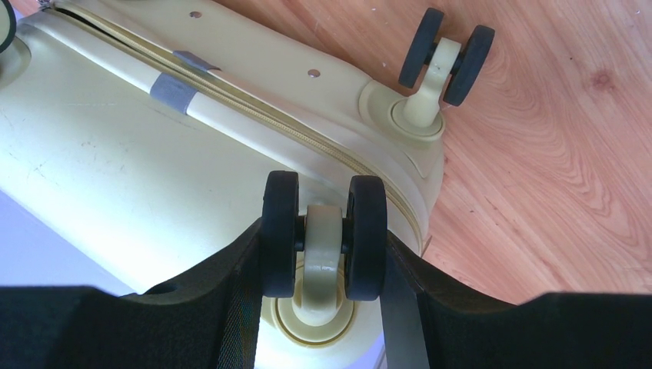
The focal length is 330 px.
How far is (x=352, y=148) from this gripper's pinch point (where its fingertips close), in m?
0.07

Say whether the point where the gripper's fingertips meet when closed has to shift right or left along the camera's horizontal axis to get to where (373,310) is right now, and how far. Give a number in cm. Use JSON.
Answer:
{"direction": "right", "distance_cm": 2.2}

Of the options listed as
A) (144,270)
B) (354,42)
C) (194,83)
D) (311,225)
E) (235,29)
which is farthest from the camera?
(354,42)

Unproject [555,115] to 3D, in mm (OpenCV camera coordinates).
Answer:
(176, -57, 258)

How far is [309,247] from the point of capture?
0.13 metres

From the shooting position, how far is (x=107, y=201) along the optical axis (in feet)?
0.66

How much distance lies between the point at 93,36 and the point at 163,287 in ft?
0.82

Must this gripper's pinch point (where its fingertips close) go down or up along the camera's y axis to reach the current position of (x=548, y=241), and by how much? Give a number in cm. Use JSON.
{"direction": "down", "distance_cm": 3.9}

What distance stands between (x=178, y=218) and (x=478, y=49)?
0.21 m

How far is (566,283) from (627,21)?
0.29m

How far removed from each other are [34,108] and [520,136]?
364 mm

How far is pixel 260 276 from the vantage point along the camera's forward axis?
0.385ft

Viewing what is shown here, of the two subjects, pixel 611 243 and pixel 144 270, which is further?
pixel 611 243

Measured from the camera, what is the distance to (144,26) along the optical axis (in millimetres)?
260

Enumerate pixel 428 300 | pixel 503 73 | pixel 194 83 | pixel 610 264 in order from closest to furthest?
pixel 428 300
pixel 194 83
pixel 503 73
pixel 610 264

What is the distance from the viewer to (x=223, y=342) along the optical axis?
7.4cm

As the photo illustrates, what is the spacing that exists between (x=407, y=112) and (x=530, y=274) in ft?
0.94

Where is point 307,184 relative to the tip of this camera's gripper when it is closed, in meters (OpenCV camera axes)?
(-0.013, -0.020, 0.043)

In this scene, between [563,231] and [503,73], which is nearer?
[503,73]

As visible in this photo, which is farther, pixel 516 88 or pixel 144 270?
pixel 516 88

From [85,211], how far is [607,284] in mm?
478

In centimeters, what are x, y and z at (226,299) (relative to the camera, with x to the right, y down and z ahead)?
(-2.4, 2.6, 7.6)

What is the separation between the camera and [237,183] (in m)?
0.20

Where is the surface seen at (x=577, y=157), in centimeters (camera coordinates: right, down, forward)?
(20.3, -2.5, 27.2)

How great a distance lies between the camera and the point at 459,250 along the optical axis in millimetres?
432

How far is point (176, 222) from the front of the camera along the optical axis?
0.631ft

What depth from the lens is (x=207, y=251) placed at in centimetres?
18.6
